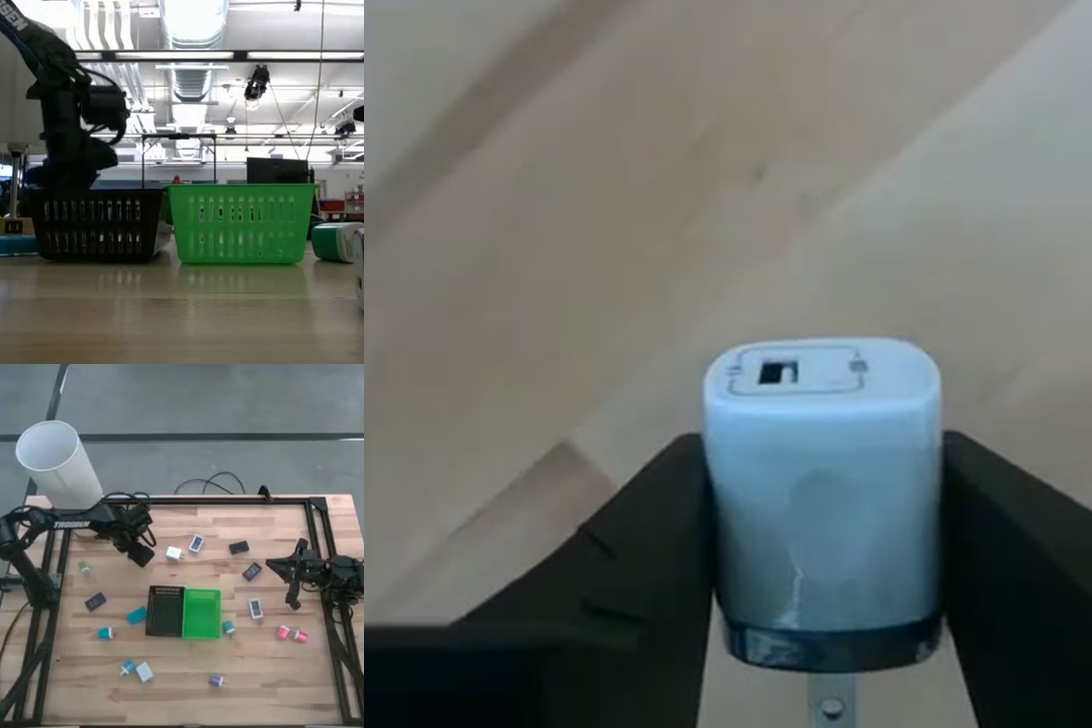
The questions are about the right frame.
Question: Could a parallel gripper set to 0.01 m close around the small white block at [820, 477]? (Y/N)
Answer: N

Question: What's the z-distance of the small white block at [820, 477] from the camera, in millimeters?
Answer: approximately 84 mm

